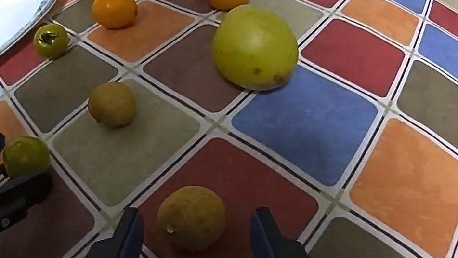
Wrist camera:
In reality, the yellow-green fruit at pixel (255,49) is 1.8 in wide.
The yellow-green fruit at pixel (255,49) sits 5.8 in from the camera.
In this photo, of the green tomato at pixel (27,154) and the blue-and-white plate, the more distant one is the blue-and-white plate.
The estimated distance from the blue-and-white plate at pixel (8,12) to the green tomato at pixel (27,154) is 10.5 in.
